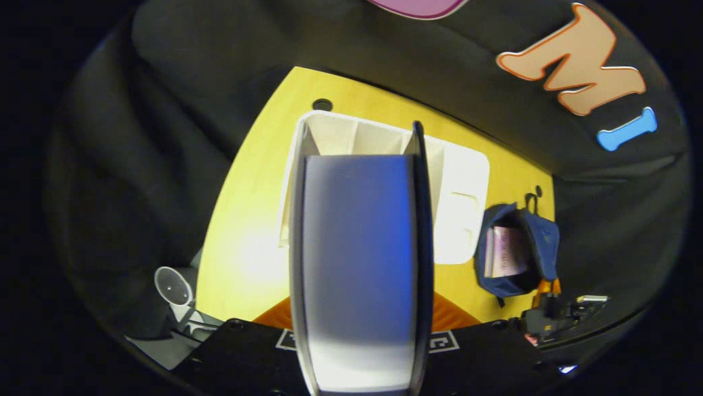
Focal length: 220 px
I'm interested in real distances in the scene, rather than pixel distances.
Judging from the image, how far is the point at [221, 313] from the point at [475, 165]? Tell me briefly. About 64.5 centimetres.
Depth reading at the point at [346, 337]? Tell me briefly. Roughly 6.7 centimetres.
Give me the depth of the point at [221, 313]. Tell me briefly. Close to 36.8 centimetres.
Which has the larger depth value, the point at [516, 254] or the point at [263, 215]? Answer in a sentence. The point at [516, 254], it's more distant.
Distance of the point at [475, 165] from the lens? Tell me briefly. 34.4 centimetres from the camera.
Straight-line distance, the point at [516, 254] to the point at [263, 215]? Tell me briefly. Just about 71.9 centimetres.
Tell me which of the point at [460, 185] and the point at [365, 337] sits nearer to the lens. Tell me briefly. Looks like the point at [365, 337].
